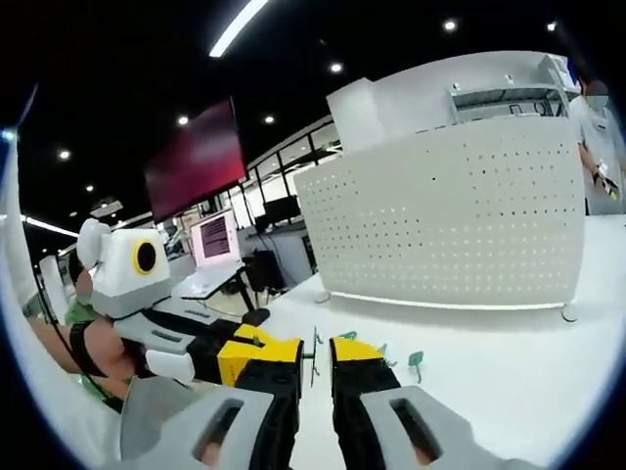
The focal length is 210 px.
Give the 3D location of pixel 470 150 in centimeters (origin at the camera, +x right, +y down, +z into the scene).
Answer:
(27.2, -16.2, 26.1)

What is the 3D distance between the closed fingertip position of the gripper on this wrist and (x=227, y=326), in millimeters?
80

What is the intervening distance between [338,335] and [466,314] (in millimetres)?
280

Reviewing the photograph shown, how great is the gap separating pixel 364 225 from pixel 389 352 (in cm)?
28.6

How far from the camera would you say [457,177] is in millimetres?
298

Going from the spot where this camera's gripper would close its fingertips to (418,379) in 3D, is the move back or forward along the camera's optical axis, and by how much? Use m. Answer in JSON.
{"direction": "forward", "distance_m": 0.117}

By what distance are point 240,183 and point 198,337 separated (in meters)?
0.64

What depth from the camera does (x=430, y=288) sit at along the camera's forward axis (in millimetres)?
404

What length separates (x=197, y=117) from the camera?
62.2 cm

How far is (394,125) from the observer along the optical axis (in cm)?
238.1

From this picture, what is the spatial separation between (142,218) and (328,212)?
6.62 meters

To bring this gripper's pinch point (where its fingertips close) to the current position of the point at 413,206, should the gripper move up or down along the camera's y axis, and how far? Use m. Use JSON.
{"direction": "up", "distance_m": 0.128}

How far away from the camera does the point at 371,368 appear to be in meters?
0.07

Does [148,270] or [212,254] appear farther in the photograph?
[212,254]

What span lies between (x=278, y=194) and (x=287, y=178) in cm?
49.8

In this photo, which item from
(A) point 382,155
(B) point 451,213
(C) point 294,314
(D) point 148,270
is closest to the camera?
(D) point 148,270

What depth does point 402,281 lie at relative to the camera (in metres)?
0.45

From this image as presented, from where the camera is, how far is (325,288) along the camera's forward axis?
645 mm

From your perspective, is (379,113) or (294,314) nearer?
(294,314)

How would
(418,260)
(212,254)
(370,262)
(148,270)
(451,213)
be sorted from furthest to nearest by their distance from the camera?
(212,254) → (370,262) → (418,260) → (451,213) → (148,270)

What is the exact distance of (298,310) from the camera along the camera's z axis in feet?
1.91

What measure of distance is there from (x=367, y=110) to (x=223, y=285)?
107.17 inches

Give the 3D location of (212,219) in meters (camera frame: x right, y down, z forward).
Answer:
(-0.462, -0.101, 0.840)

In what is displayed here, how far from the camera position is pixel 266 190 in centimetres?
515.2

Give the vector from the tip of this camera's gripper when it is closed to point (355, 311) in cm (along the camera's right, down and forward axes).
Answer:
(8.8, 12.1, 37.0)

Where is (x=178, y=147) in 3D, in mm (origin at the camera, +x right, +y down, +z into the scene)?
(-583, -402, 665)

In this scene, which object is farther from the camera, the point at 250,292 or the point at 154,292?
the point at 250,292
